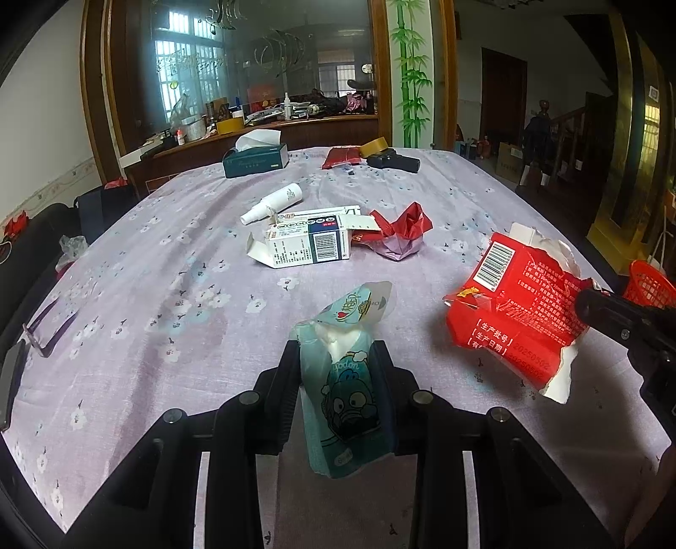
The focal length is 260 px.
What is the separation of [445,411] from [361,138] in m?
0.954

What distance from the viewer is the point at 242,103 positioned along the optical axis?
849 millimetres

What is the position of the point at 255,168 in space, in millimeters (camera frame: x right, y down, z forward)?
(-186, -259, 540)

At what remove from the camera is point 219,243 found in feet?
0.998

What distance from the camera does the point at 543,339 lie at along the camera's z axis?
9.2 centimetres

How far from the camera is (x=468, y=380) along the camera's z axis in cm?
14.7

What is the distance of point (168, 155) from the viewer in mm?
844

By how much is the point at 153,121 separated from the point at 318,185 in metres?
1.252

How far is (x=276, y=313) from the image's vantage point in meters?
0.210

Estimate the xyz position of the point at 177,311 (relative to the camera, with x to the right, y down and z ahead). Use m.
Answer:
(-0.151, 0.029, 0.214)

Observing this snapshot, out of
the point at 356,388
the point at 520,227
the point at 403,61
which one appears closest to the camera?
the point at 356,388

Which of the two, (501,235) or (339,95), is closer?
(501,235)

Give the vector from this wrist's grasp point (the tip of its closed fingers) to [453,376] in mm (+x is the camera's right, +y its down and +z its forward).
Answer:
(78, 29, 22)

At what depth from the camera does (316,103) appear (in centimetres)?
77.4

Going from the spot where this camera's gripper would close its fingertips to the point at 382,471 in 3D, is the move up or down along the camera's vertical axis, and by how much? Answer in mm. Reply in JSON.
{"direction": "down", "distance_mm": 68}

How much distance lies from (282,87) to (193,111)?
1.481 ft

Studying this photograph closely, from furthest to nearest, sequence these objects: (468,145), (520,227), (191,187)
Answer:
1. (468,145)
2. (191,187)
3. (520,227)

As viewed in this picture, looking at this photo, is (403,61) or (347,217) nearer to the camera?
(347,217)

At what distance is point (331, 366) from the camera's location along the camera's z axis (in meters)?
0.108

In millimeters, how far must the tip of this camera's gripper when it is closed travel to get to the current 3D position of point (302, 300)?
96

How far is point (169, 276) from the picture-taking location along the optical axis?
254 millimetres

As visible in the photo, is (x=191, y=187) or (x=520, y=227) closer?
(x=520, y=227)

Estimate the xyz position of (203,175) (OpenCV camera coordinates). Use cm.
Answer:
(-37.3, -29.7, 61.9)

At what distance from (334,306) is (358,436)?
0.066 meters

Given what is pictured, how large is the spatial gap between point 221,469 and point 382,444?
0.221ft

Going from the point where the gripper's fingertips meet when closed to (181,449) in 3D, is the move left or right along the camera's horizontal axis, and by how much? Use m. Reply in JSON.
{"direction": "left", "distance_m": 0.043}

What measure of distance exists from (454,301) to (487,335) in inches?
1.10
